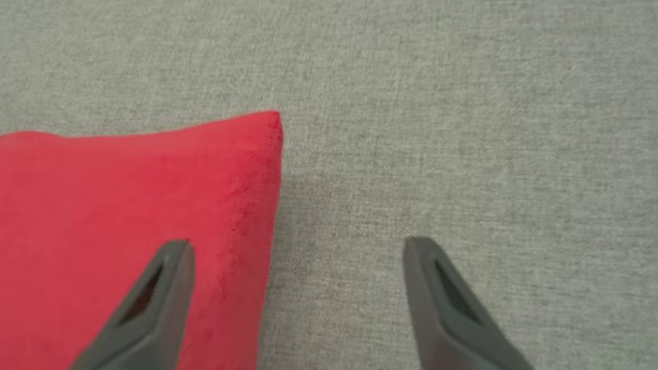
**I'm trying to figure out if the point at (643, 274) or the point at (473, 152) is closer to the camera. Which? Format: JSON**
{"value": "point at (643, 274)"}

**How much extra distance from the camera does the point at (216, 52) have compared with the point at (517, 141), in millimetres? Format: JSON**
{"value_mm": 48}

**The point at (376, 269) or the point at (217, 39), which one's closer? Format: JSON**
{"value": "point at (376, 269)"}

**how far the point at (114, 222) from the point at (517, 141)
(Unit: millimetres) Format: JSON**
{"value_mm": 125}

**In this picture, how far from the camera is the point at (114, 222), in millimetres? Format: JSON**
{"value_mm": 141}

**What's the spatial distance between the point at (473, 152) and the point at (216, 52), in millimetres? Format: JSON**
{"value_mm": 114}

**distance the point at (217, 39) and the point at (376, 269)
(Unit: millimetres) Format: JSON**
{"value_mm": 127}

